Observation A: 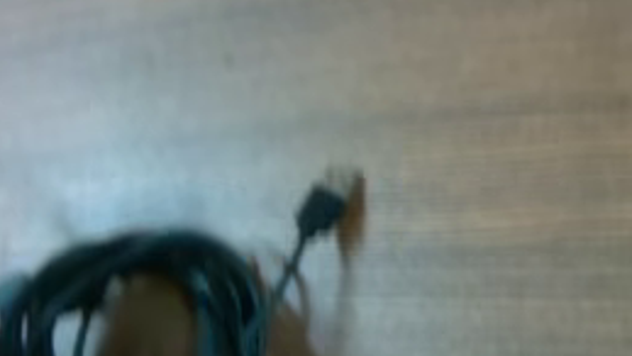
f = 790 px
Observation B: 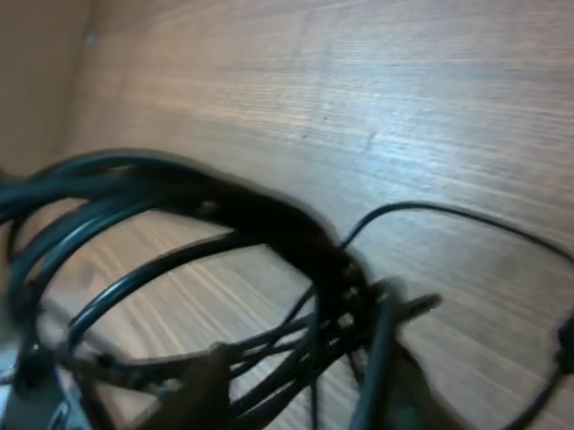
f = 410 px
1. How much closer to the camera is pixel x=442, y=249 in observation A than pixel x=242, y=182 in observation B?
0.062 m
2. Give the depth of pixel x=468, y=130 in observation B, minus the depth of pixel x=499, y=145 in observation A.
-0.081 m
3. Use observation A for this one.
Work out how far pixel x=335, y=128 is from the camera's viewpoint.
0.335 m
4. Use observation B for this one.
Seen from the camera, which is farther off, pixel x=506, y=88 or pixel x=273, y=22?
Pixel x=273, y=22
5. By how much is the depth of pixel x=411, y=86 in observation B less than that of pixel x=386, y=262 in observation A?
0.056 m
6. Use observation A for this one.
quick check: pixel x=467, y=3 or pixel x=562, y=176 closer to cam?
Pixel x=562, y=176
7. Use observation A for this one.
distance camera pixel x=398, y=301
0.297 m
